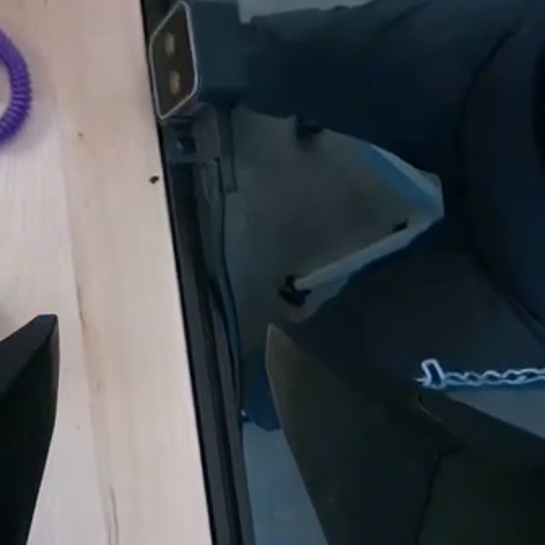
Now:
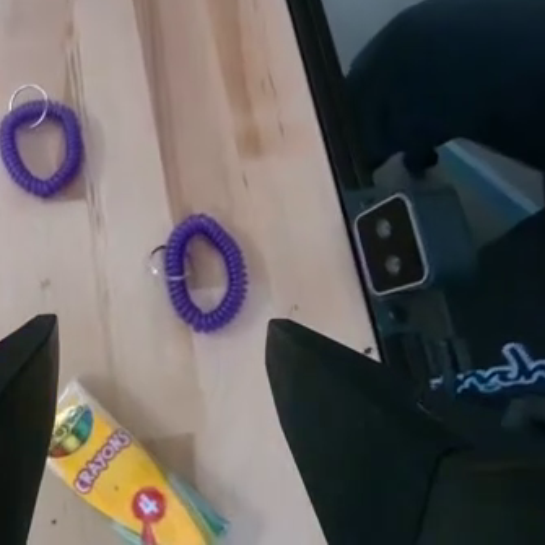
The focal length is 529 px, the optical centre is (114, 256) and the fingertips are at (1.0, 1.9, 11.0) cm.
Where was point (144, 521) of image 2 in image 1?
out of view
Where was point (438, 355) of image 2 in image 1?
[210, 177]
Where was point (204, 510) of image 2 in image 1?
out of view
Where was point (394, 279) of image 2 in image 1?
[175, 98]
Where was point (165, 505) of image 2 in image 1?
out of view
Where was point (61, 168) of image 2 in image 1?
out of view
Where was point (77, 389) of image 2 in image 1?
out of view
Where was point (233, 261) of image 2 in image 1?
[17, 74]
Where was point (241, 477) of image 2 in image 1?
[11, 296]
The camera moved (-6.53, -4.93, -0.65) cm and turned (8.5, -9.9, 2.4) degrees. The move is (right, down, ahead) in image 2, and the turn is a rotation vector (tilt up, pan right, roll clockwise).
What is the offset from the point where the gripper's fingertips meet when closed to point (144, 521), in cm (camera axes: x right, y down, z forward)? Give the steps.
Same point in image 1: out of view, so can't triangulate
Estimated depth: about 23.0 cm
Right of the camera = (x - centre x) * depth / focal length = (144 - 114) * 23.0 / 529 = 1.3 cm
Down from the camera = (y - centre y) * depth / focal length = (521 - 256) * 23.0 / 529 = 11.5 cm
From the fingertips = (right, down, depth) - fingertips = (1.3, 11.5, 23.0) - (1.0, 1.9, 11.0) = (0.3, 9.6, 12.0) cm
Between the fingers? no
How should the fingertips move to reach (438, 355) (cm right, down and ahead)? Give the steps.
Same point in image 1: (210, 177)
Lens distortion: small
With the camera's turn undone = (210, 177) rotated by (-8.5, 9.9, -2.4) degrees = (305, 248)
Disparity in x = 305 - 438 = -133 px
Pixels from centre = 305 - 114 = 191 px
Depth = (focal length * move right - pixels from centre * move ahead) / disparity = (529 * (-6.53) - 191 * (-0.65)) / (-133) = (-3454.37 - (-124.15)) / (-133) = -3330.22 / (-133) = 25.0 cm
Right of the camera: about 15.5 cm
Down from the camera: about 4.7 cm
From the fingertips = (right, down, depth) - fingertips = (15.5, 4.7, 25.0) - (1.0, 1.9, 11.0) = (14.5, 2.8, 14.0) cm
Between the fingers? no
